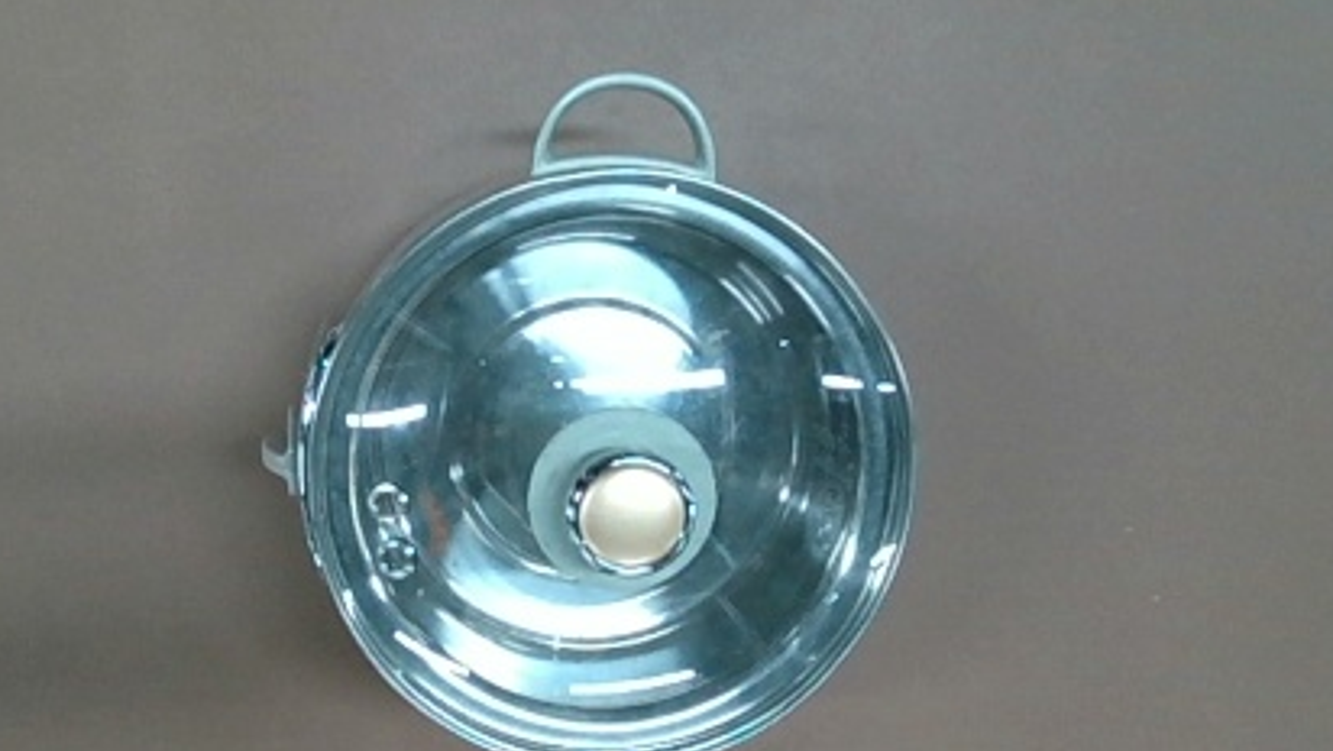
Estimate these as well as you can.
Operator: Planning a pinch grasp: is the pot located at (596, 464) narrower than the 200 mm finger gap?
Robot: no
